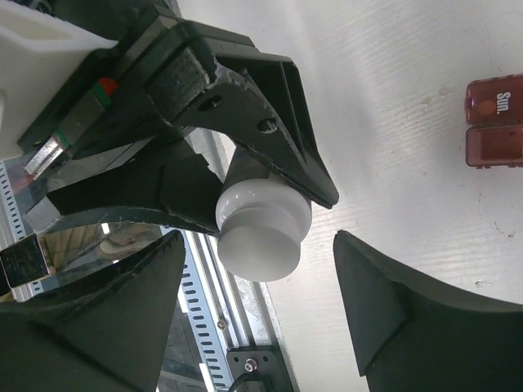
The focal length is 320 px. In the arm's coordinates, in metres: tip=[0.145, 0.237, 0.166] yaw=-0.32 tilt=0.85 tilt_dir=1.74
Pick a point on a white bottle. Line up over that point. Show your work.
White bottle: at (264, 216)
Going straight down, the gripper lands at: (342, 195)
Gap right in the picture: about 0.005 m, ignoring height (the point only appears left of the landing spot because of the viewpoint)
Gap up in the picture: about 0.011 m, ignoring height (the point only appears below the landing spot because of the viewpoint)
Picture right, in the arm's axes = (cos(yaw), sin(yaw)) = (cos(-0.32), sin(-0.32)) = (0.949, -0.315)
Picture up, in the arm's axes = (-sin(yaw), cos(yaw)) = (0.315, 0.949)
Move = gap right * picture right + gap up * picture up = 0.005 * (0.949, -0.315) + 0.011 * (0.315, 0.949) = (0.008, 0.009) m
New position = tip + move = (0.145, 0.237) + (0.008, 0.009) = (0.153, 0.246) m
Length of the move = sqrt(0.008^2 + 0.009^2) = 0.012 m
Lined up already (within 0.02 m)? 0.012 < 0.02, so yes
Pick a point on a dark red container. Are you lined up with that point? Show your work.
Dark red container: at (494, 100)
Going straight down, the gripper lands at: (342, 195)
Gap right in the picture: about 0.102 m
Gap up in the picture: about 0.072 m
Picture right, in the arm's axes = (cos(yaw), sin(yaw)) = (cos(-0.32), sin(-0.32)) = (0.949, -0.315)
Picture up, in the arm's axes = (-sin(yaw), cos(yaw)) = (0.315, 0.949)
Move = gap right * picture right + gap up * picture up = 0.102 * (0.949, -0.315) + 0.072 * (0.315, 0.949) = (0.119, 0.036) m
New position = tip + move = (0.145, 0.237) + (0.119, 0.036) = (0.264, 0.273) m
Length of the move = sqrt(0.119^2 + 0.036^2) = 0.124 m
Lined up (within 0.02 m)? 0.124 >= 0.02, so no
